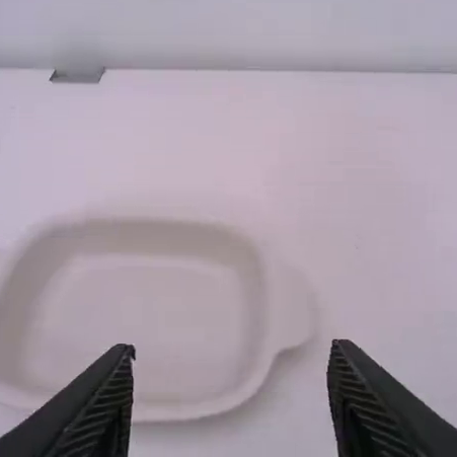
Input: Along the gripper's pointing direction, would the shallow white dish located at (191,289) lie beyond a 4 in advance? Write 1 for yes and 0 for no.
Output: 1
Input: By how much, and which way, is the shallow white dish located at (191,289) off to the side of the gripper? [inches]
Output: It's 1.3 in to the left.
